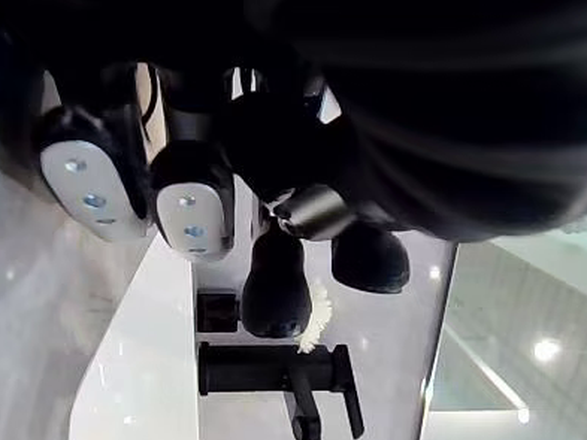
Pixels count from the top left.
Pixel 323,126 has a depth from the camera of 3.4 inches.
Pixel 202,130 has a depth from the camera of 3.9 inches.
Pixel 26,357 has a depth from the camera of 3.5 inches.
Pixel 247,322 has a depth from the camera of 4.5 inches.
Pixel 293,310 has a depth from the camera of 4.5 inches.
